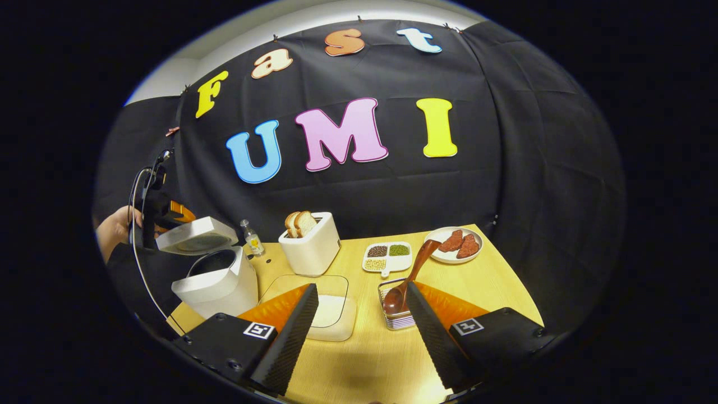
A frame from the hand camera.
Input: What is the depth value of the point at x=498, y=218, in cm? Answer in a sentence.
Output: I'd estimate 75.0 centimetres.
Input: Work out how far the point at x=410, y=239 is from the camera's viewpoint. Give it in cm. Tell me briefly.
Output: Around 63.2 centimetres.
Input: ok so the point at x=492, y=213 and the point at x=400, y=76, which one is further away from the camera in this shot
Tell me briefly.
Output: The point at x=492, y=213, by depth.
